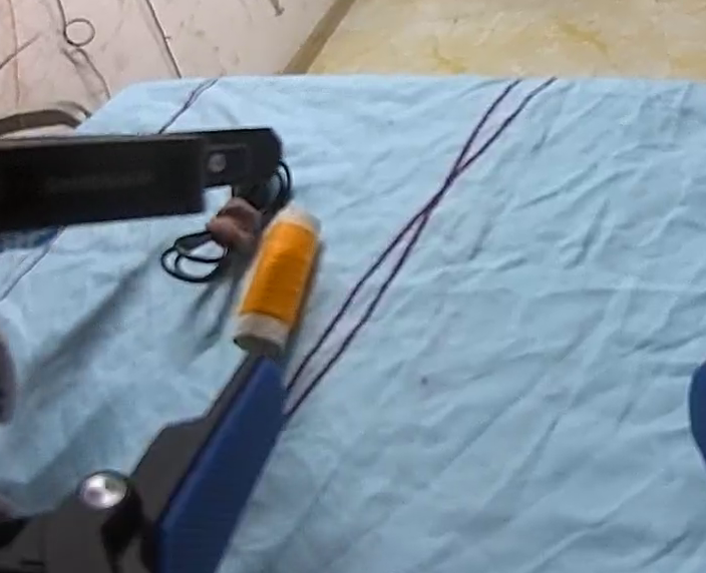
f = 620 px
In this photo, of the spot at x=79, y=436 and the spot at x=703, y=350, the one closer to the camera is the spot at x=703, y=350.
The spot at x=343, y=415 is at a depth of 18.4 cm.
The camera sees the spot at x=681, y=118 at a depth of 20.8 cm.
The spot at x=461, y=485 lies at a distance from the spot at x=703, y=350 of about 7.7 cm.
